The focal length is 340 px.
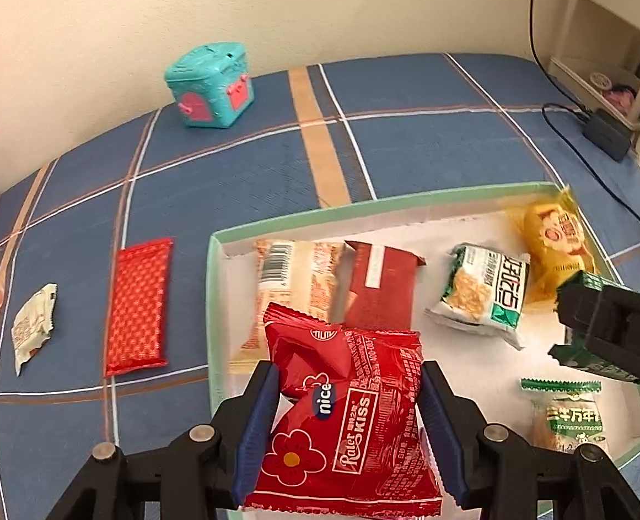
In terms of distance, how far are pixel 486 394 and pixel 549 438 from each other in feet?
0.179

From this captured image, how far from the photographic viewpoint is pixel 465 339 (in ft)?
0.688

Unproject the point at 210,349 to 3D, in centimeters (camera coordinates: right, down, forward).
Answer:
(-6.8, 5.4, 19.5)

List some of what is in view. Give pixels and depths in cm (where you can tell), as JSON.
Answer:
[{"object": "small white sachet", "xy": [32, 325]}, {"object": "red packet", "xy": [346, 427], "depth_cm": 9.1}, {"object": "red bar", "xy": [138, 305], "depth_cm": 24.1}, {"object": "blue cloth", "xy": [401, 124], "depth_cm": 33.1}, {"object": "white tray", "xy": [484, 210], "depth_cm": 25.9}]

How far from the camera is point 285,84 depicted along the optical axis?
407 millimetres

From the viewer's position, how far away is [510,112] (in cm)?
34.5

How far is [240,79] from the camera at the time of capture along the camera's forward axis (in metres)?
0.344

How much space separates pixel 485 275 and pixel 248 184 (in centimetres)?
21.6

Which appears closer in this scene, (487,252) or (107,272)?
(487,252)

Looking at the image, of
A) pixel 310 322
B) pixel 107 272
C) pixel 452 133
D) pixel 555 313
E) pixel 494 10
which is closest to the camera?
pixel 310 322

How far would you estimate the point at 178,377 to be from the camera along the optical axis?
21.8cm

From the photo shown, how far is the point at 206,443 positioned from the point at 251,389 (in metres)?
0.026

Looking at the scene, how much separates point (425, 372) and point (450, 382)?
116 mm

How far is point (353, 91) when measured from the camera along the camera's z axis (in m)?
0.375

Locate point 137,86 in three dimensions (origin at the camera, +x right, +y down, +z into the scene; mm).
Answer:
(-283, -269, 417)

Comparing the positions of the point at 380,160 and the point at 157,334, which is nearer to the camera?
the point at 157,334

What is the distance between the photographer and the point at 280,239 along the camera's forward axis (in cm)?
23.3

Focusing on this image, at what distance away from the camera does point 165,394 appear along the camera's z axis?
0.212 m
